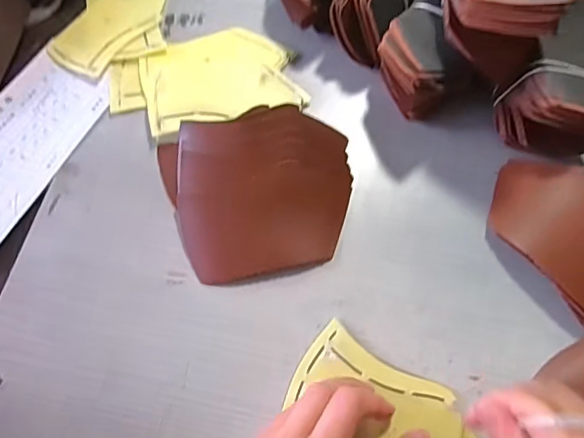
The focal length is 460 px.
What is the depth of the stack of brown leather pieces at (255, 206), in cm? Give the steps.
Edges: (161, 178), (353, 179)
Physical size ≈ 15.4 cm
Size in pixels = sqrt((353 - 161)^2 + (179 - 178)^2) = 192 px
Distance = focal length * physical size / size in pixels = 460 * 15.4 / 192 = 36.9 cm
